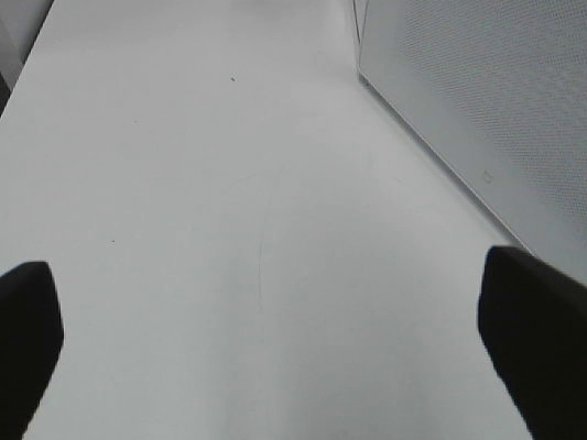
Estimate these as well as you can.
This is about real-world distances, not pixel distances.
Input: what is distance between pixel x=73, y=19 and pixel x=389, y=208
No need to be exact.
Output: 16 inches or so.
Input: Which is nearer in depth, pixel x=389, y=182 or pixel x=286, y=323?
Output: It's pixel x=286, y=323.
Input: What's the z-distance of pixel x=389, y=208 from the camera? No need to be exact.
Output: Maybe 18 inches.
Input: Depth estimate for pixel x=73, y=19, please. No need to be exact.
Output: I'd say 23 inches.
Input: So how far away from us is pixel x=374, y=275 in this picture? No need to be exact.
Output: The camera is 16 inches from pixel x=374, y=275.
